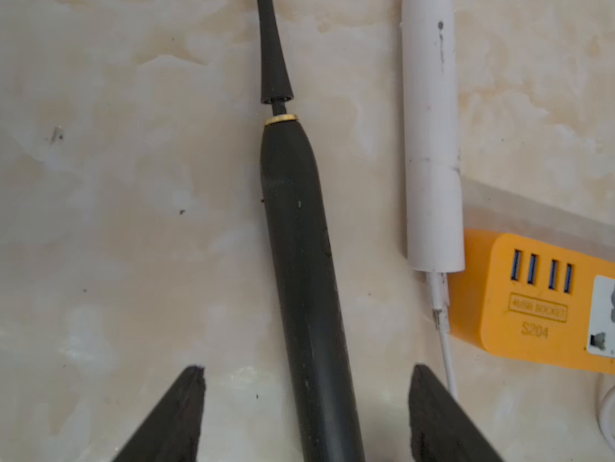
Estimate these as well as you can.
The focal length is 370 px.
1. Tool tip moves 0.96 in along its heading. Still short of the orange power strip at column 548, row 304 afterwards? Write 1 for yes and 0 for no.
1
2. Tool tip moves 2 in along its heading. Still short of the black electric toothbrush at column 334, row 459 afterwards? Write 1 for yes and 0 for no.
0
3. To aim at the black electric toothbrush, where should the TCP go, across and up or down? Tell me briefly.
Roughly 0.4 in right and 2.4 in down.
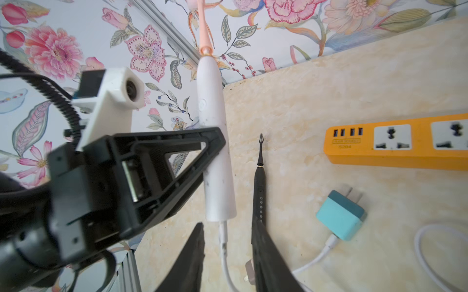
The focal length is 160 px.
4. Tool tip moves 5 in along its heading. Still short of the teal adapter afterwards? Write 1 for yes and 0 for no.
0
